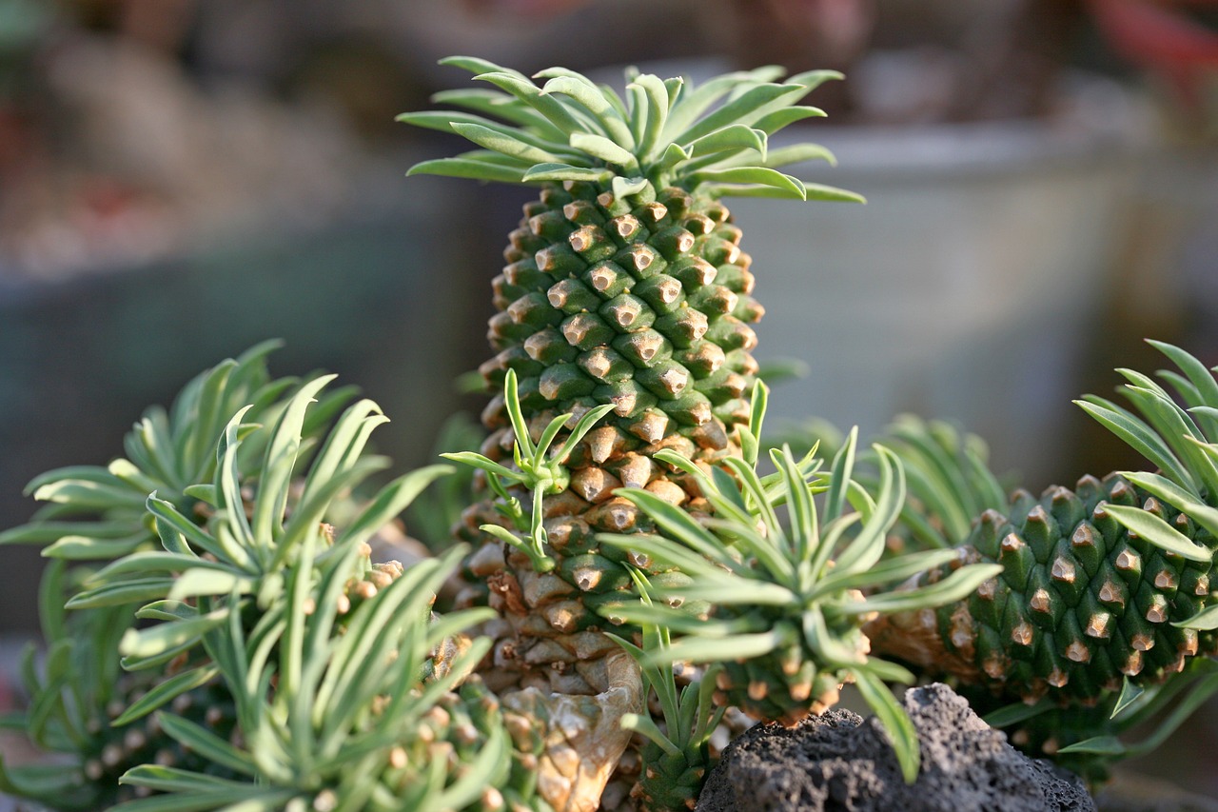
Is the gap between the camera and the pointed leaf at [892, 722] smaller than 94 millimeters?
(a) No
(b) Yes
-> a
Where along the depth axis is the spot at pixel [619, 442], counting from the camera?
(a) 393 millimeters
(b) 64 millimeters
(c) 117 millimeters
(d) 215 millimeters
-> d
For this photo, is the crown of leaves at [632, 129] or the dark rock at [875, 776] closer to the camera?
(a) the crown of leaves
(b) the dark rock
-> b
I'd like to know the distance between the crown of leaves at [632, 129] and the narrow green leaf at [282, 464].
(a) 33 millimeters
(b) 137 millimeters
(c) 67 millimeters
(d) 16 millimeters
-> c
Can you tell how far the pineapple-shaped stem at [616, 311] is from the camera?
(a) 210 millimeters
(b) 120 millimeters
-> a
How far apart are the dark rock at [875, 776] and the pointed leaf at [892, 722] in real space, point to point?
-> 9 millimeters
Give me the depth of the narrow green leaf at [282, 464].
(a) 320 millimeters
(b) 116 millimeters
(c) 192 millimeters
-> c
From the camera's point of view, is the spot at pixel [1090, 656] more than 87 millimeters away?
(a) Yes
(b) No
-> a
